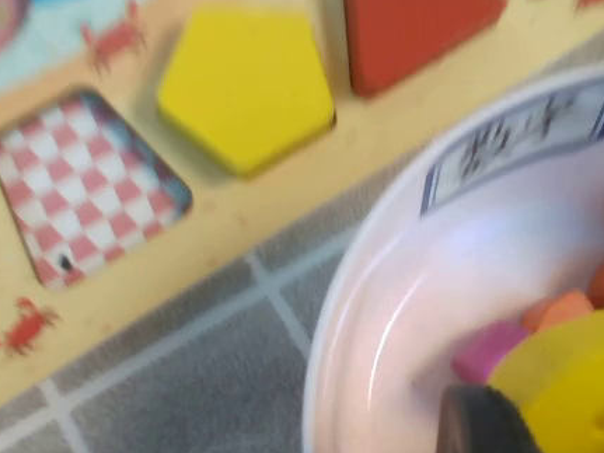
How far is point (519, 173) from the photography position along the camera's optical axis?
16.6cm

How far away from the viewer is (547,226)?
0.179 m

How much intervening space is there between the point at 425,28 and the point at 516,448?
11.4 cm

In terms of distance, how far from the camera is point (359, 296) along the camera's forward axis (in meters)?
0.152

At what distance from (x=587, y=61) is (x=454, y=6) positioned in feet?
0.105

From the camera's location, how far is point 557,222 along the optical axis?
0.588ft

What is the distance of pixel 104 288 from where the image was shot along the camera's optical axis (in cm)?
17.2

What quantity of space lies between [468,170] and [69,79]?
85mm

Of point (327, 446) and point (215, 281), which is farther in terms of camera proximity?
point (215, 281)

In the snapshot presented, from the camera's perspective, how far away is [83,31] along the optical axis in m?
0.182

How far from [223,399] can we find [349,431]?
1.03 inches

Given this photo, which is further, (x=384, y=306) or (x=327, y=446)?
(x=384, y=306)

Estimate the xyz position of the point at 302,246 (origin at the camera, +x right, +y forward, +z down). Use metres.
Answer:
(0.000, 0.178, 0.004)

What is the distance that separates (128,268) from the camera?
17.4 centimetres

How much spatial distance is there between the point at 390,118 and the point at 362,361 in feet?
0.173

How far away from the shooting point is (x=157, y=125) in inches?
7.05

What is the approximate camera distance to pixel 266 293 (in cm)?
17.6

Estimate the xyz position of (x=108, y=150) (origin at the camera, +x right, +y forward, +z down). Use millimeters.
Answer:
(-40, 179, -16)

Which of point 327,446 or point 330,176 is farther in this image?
point 330,176

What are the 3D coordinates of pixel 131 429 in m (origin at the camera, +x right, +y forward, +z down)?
(-0.034, 0.167, 0.040)

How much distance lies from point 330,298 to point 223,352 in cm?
4.8
